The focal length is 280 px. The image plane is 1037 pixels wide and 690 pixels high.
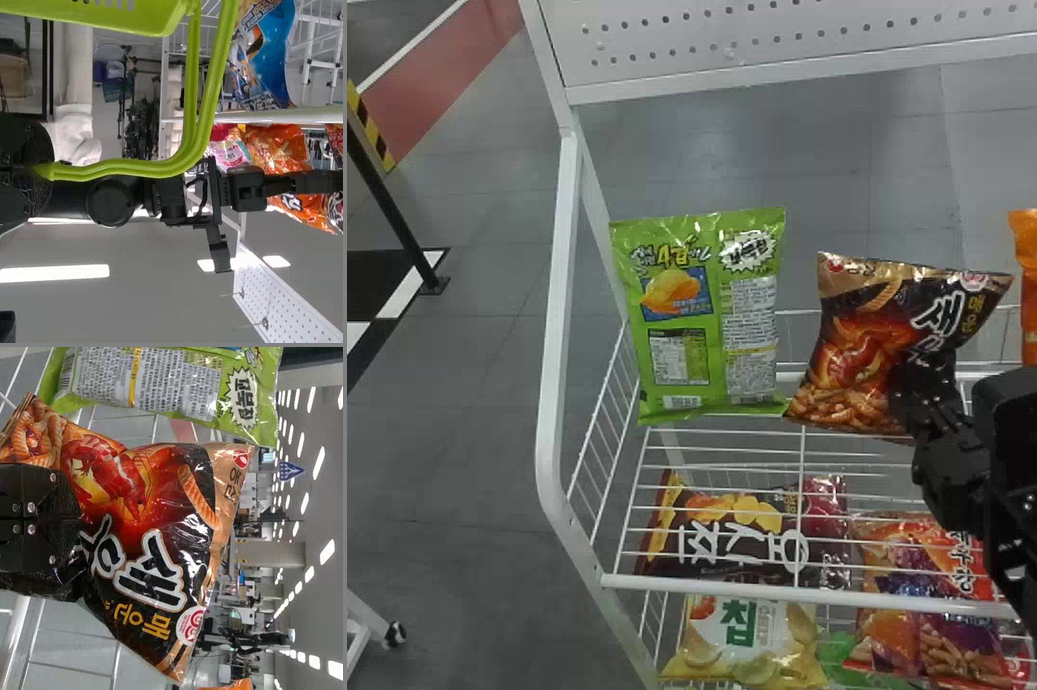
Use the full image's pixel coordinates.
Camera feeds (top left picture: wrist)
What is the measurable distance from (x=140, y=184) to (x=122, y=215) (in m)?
0.055

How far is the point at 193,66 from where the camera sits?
0.566 feet

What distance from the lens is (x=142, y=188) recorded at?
1.383 ft

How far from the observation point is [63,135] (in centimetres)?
144.3

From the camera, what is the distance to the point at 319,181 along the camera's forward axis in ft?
1.232

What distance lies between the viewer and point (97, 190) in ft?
1.286

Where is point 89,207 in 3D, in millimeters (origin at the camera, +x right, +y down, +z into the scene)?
(-117, 52, 395)

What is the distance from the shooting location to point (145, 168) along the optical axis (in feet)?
0.553

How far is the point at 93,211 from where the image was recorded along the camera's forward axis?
0.395 metres

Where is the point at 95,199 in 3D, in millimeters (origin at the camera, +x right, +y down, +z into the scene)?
(-107, 40, 392)

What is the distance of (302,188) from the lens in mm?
374
